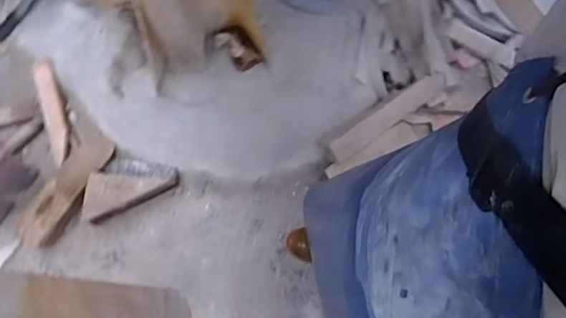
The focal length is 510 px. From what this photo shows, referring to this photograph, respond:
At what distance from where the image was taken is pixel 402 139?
4.547 feet

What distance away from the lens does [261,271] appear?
1.365 meters

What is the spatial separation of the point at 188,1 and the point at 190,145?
0.429m

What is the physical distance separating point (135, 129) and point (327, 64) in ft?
1.881

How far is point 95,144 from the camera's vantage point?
5.049 ft

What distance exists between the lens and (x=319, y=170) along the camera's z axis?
1401mm

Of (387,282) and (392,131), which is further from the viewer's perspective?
(392,131)

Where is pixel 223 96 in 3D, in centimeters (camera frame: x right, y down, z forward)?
(-15.5, -16.4, 134.6)

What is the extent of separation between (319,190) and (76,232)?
0.731 m

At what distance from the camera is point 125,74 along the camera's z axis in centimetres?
145.1

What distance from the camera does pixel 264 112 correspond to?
137.4 cm

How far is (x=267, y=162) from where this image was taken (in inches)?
56.15

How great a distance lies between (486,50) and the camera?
143.3cm

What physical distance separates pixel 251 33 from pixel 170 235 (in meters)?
0.590

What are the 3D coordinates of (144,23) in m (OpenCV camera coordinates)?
(-0.313, -0.305, 1.158)

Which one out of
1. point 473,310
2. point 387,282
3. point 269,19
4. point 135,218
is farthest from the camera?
point 135,218

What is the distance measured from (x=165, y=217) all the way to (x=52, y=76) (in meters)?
0.581

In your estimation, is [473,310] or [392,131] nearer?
[473,310]

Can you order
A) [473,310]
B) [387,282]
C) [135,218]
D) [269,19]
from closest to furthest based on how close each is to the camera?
[473,310], [387,282], [269,19], [135,218]

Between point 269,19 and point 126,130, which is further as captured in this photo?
point 126,130

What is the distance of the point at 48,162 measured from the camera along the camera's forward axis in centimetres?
152.5

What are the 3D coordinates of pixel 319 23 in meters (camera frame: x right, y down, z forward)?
(0.096, -0.360, 1.366)

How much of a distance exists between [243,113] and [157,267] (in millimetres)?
473
